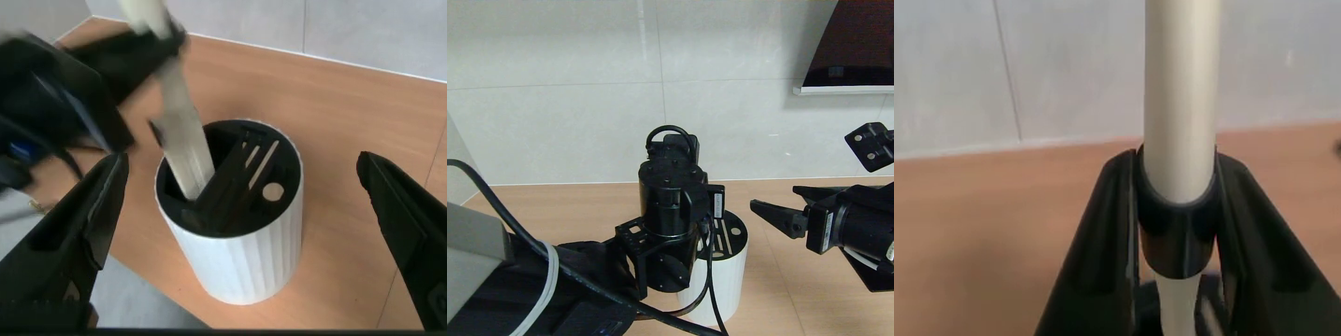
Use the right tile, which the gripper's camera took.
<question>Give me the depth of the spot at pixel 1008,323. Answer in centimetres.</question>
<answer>42.4cm</answer>
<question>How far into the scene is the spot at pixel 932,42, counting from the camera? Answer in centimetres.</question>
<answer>56.8cm</answer>
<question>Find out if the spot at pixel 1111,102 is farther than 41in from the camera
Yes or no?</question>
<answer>no</answer>
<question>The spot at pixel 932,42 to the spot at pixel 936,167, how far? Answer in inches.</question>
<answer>6.8in</answer>
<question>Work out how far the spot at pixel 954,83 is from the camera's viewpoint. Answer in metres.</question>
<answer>0.611m</answer>
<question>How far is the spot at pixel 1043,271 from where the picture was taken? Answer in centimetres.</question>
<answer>47.7cm</answer>
